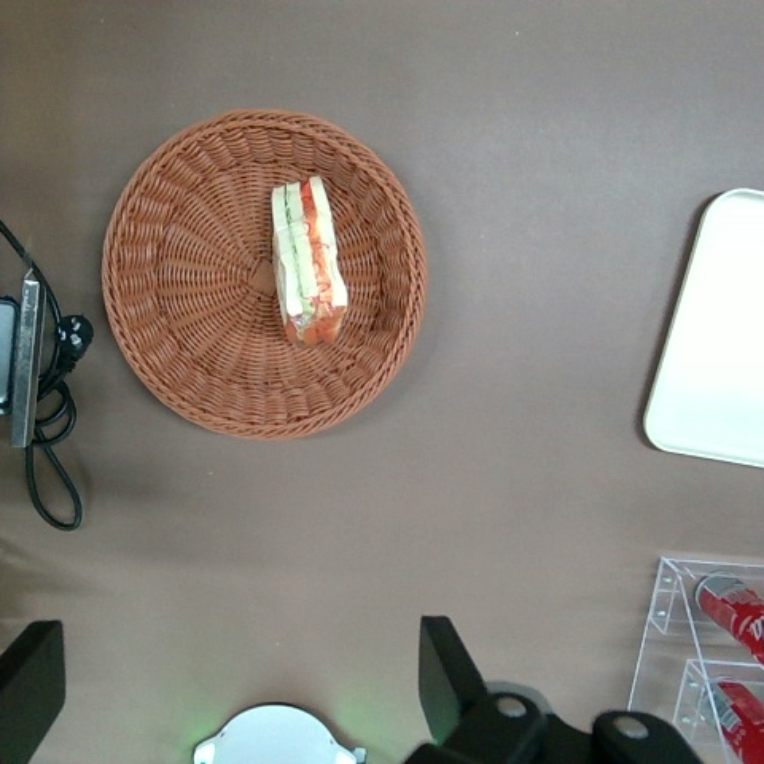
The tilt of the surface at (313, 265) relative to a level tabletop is 29 deg.
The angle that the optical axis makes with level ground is 78 deg.
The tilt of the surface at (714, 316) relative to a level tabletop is 0 deg.
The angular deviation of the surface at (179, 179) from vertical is 47 deg.
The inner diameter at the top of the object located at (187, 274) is 27.1 cm.
